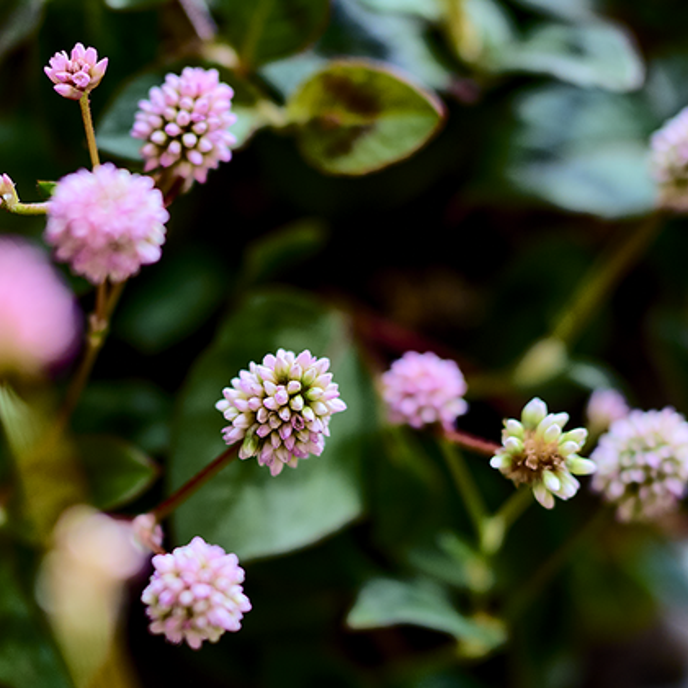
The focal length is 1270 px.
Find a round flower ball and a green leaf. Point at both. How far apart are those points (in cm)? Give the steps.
Round flower ball: pixel (281, 409), depth ≈ 7.9 cm
Green leaf: pixel (245, 482), depth ≈ 9.9 cm
Difference across the image ≈ 0.7 cm
Depth difference = 9.9 - 7.9 = 2.0 cm
Straight-line distance = sqrt(difference across the image^2 + depth difference^2) = sqrt(0.7^2 + 2.0^2) = 2.1 cm
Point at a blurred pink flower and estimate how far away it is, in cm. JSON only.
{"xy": [187, 125], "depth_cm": 8.3}
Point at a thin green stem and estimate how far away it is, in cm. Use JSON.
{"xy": [92, 345], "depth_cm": 9.3}
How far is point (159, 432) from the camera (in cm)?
11.8
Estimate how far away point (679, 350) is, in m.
0.140
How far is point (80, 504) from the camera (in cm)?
10.6
